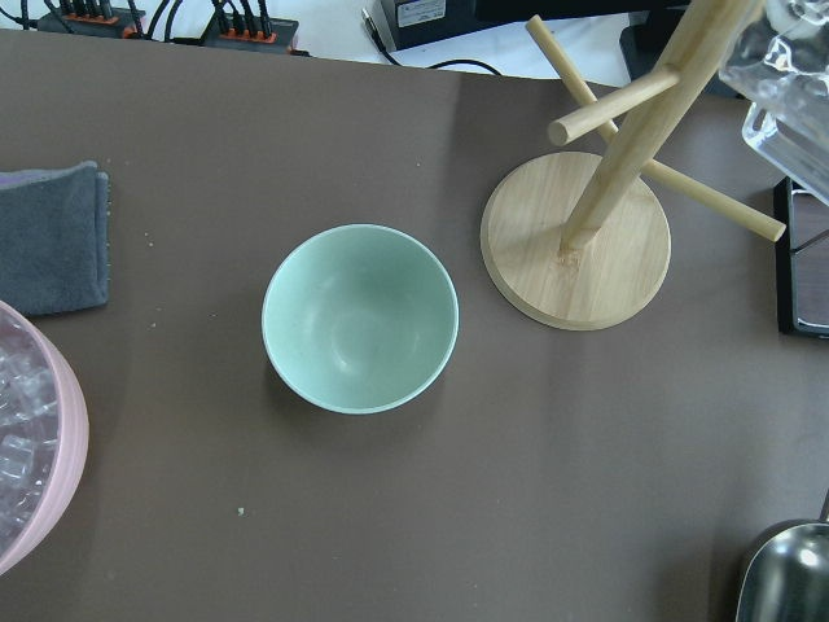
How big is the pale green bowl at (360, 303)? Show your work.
Real size ≈ 13.3 cm
Opposite edges: (291, 387), (429, 250)
Size in pixels = √((429 - 291)² + (387 - 250)²) = 194 px
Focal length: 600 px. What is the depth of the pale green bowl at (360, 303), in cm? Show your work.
Distance = focal length × real size / size in pixels = 600 × 13.3 / 194 = 41.1 cm
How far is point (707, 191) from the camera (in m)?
0.33
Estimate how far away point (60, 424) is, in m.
0.35
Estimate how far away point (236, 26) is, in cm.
62.4
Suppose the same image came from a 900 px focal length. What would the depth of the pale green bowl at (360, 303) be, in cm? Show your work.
Distance = focal length × real size / size in pixels = 900 × 13.3 / 194 = 61.7 cm
